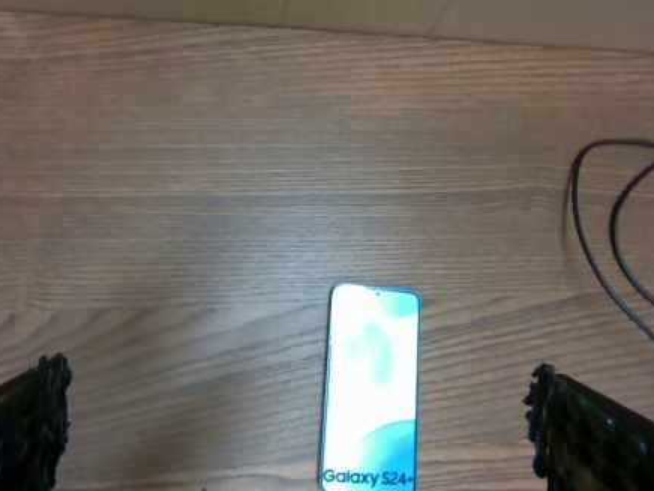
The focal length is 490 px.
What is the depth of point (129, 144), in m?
0.407
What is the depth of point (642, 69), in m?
0.526
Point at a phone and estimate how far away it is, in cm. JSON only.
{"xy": [368, 460], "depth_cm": 37.4}
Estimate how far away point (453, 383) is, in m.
0.407
